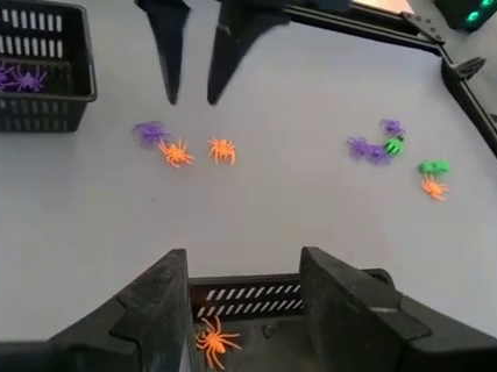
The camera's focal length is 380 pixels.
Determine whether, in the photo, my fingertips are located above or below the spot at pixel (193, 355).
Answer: above
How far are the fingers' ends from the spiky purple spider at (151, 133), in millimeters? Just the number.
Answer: 247
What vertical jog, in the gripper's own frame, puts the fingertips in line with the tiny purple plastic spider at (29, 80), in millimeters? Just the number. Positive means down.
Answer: -45
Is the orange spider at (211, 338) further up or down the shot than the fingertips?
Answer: down
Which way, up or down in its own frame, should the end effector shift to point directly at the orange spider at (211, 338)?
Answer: down
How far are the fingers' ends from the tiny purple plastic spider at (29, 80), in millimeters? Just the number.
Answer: 295
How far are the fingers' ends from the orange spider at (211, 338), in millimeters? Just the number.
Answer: 157
